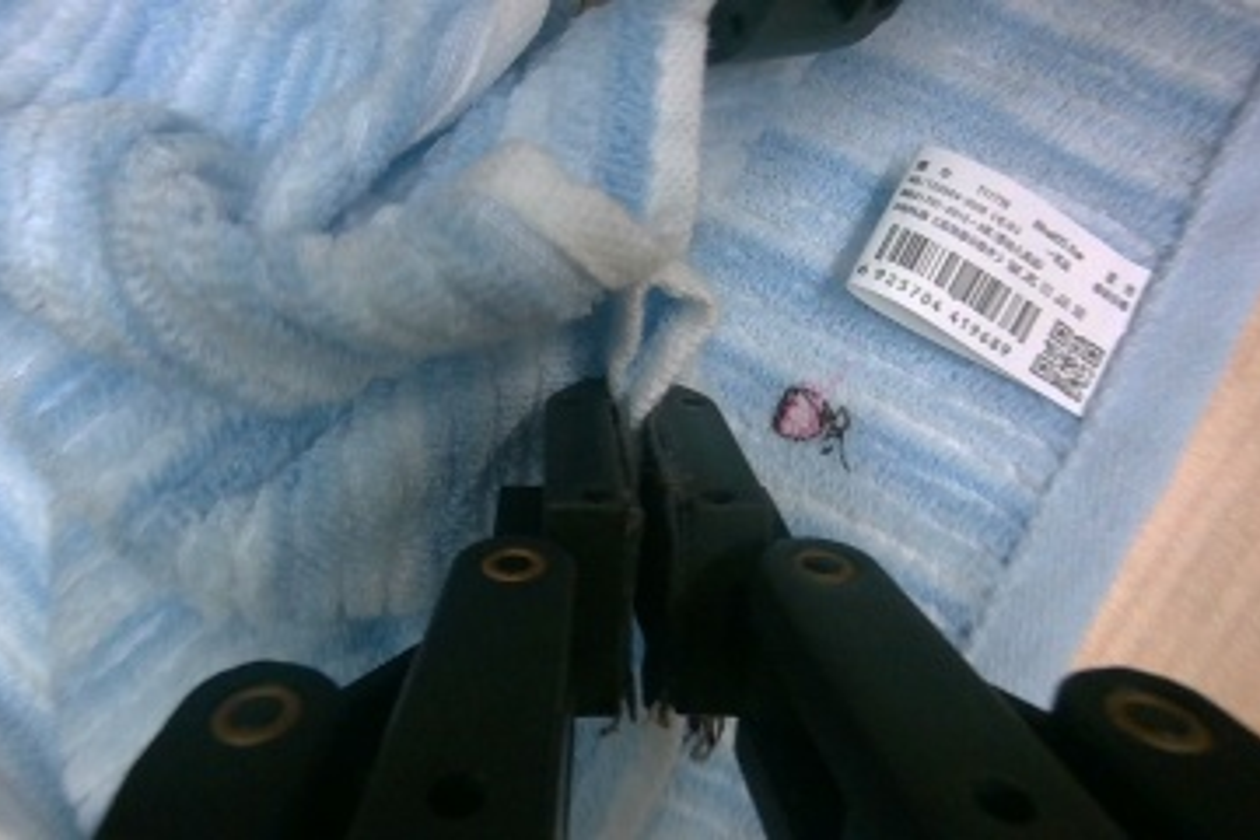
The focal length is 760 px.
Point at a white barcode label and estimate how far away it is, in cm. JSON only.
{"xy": [1006, 285], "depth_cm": 11.0}
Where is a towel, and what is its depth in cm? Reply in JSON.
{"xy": [211, 229], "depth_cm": 9.3}
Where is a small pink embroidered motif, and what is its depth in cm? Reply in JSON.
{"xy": [799, 418], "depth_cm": 11.9}
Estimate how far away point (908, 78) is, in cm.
12.6
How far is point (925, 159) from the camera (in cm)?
11.3
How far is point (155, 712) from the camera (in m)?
0.107
